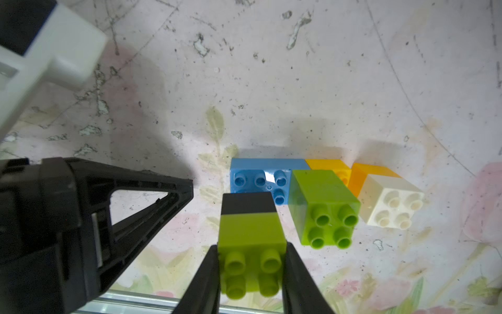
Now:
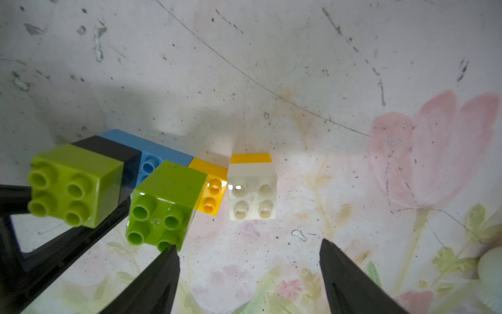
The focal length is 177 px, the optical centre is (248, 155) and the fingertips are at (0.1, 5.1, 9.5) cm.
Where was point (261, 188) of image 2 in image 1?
[412, 204]
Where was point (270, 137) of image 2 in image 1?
[399, 157]
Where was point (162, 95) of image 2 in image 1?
[329, 96]
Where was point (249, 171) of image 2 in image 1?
[410, 189]
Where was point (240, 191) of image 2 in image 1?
[394, 203]
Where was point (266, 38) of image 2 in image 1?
[440, 73]
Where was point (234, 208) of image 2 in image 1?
[378, 216]
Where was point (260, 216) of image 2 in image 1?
[398, 226]
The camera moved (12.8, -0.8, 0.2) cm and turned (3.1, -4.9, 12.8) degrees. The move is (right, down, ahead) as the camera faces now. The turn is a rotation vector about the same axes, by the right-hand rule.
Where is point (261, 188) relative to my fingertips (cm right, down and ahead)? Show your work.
Match in image 1: (412, 204)
Lens distortion: small
Without the rotation = (412, 204) rotated by (-3.1, 4.9, -12.8) degrees = (454, 176)
Shift in x = 454 − 261 = 193 px
Pixels from centre = 454 − 248 = 206 px
Depth = (focal length × move right − pixels from centre × move ahead) ÷ shift = (177 × 12.8 − 206 × 0.2) ÷ 193 = (2265.6 − 41.2) ÷ 193 = 2224.4 ÷ 193 = 11.5 cm
Right of the camera ≈ 0.8 cm
Down from the camera ≈ 2.0 cm
Offset = (right, down, depth) − fingertips = (0.8, 2.0, 11.5) − (0.1, 5.1, 9.5) = (0.7, -3.1, 2.0) cm
Would the fingertips close on that exact spot? no
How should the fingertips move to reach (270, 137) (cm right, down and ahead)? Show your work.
Match in image 1: (399, 157)
Lens distortion: small
Without the rotation = (399, 157) rotated by (-3.1, 4.9, -12.8) degrees = (424, 129)
Shift in x = 424 − 270 = 154 px
Pixels from centre = 424 − 248 = 176 px
Depth = (focal length × move right − pixels from centre × move ahead) ÷ shift = (177 × 12.8 − 176 × 0.2) ÷ 154 = (2265.6 − 35.2) ÷ 154 = 2230.4 ÷ 154 = 14.5 cm
Right of the camera ≈ 1.8 cm
Down from the camera ≈ -1.3 cm
Offset = (right, down, depth) − fingertips = (1.8, -1.3, 14.5) − (0.1, 5.1, 9.5) = (1.7, -6.4, 5.0) cm
Would the fingertips close on that exact spot? no
